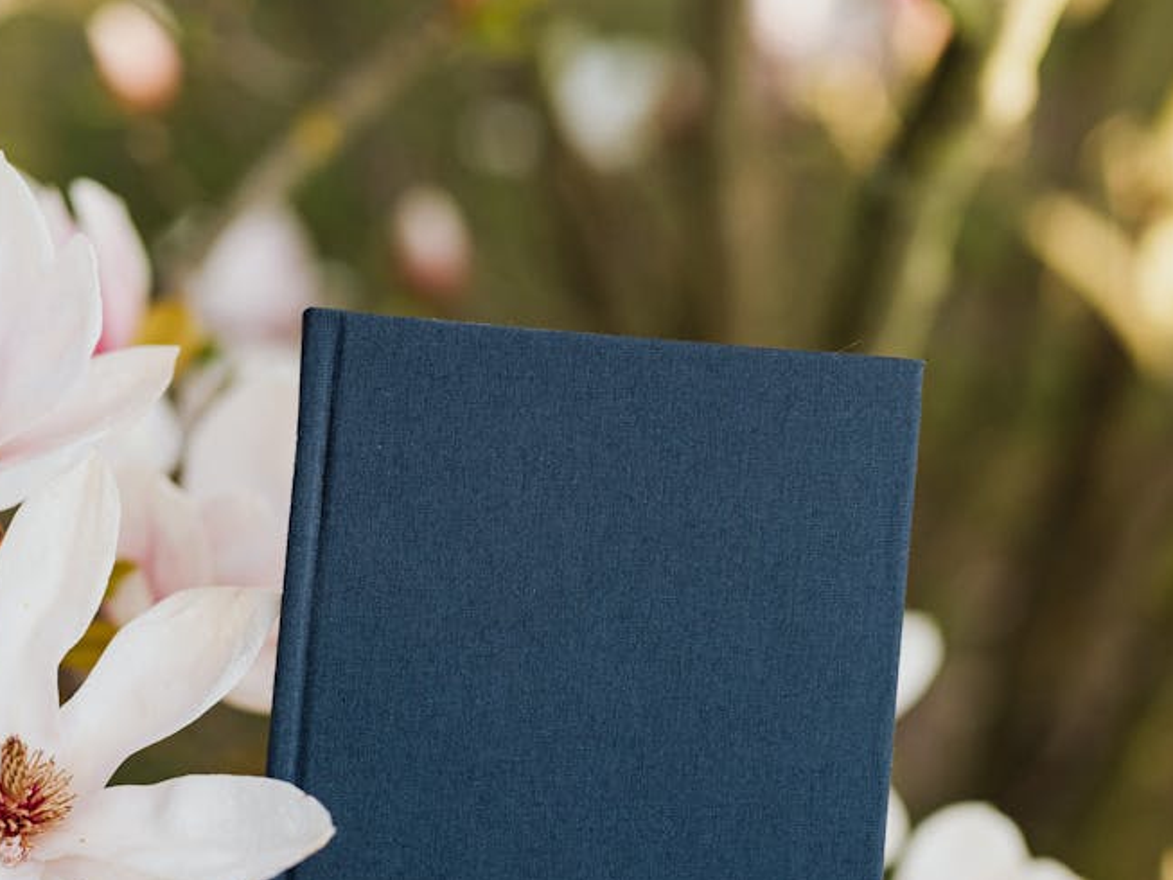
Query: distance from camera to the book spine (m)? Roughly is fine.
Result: 0.53 m.
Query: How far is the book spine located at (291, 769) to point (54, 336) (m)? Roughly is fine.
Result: 0.10 m.
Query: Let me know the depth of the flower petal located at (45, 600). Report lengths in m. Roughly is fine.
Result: 0.49 m.
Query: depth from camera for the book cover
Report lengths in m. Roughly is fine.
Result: 0.53 m.
